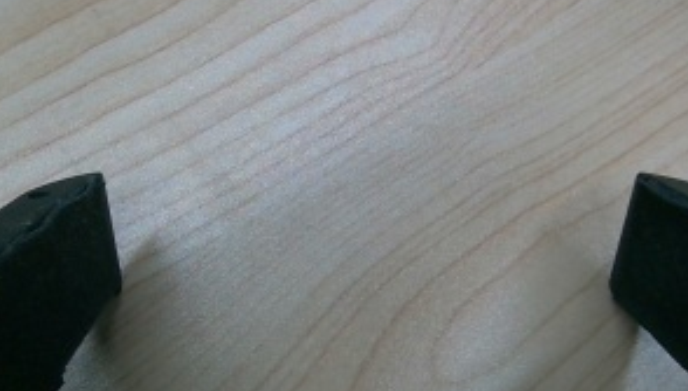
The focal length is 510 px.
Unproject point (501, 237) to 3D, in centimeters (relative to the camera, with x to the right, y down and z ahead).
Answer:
(3.1, 0.8, 10.0)

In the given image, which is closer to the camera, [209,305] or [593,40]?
[209,305]

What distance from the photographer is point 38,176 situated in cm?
10.0

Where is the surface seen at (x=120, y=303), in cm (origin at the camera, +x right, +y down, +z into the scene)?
(-4.1, 2.0, 9.1)

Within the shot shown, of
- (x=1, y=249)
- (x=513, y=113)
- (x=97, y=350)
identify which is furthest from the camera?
(x=513, y=113)

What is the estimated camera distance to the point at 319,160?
104 millimetres

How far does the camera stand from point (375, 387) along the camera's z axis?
88mm

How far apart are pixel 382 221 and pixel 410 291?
0.048ft

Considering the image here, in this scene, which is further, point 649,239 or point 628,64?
point 628,64

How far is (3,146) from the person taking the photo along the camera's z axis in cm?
10.3

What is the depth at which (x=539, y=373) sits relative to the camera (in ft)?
0.29

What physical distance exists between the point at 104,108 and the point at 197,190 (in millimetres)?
29

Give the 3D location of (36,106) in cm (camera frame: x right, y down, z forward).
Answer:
(-6.6, -1.9, 10.7)

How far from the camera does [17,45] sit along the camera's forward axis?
0.11 m

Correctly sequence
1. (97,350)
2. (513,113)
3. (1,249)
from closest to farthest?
(1,249) → (97,350) → (513,113)

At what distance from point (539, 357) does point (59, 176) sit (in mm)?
98

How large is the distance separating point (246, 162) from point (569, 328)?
0.228 feet

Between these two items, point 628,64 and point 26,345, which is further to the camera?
point 628,64

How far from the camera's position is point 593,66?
11.7 cm

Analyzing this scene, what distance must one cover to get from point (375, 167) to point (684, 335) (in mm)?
59

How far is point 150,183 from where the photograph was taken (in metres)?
0.10

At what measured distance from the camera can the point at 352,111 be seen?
0.11m
